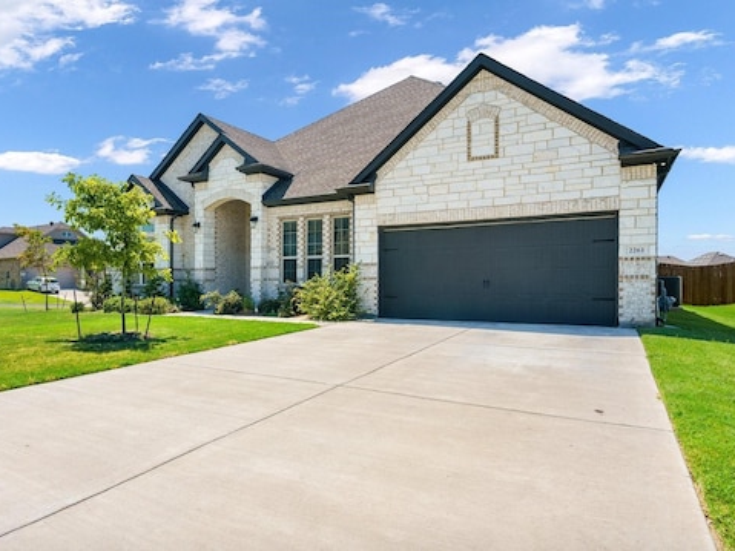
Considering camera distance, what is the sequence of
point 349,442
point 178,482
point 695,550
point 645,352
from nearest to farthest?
point 695,550, point 178,482, point 349,442, point 645,352

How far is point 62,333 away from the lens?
1155 centimetres

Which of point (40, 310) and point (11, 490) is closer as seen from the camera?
point (11, 490)

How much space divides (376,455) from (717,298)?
2583 centimetres

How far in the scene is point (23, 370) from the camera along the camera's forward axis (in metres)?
6.99

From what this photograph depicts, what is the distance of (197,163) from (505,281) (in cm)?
1204

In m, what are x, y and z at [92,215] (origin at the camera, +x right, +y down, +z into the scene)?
(-5.65, -1.23, 9.85)

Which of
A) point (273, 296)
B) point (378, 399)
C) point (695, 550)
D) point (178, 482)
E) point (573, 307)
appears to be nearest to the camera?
point (695, 550)

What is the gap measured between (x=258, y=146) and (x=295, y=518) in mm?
17717

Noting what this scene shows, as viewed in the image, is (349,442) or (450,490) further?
(349,442)

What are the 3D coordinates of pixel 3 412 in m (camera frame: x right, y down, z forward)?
(-3.85, 1.44, 4.99)

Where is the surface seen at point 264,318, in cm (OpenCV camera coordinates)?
(-316, 131, 1511)

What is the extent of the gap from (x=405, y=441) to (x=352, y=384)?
2099 millimetres

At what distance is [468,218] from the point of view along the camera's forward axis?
45.1 ft

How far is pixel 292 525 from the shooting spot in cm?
289

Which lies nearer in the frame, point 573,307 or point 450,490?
point 450,490

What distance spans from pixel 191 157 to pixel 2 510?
1843 centimetres

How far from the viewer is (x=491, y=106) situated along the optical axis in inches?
529

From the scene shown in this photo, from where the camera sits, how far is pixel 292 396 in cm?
572

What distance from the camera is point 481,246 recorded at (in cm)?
1384

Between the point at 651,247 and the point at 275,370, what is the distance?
9.39 m

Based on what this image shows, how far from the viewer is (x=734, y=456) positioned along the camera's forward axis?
4098 mm

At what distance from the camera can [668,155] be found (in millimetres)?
11635
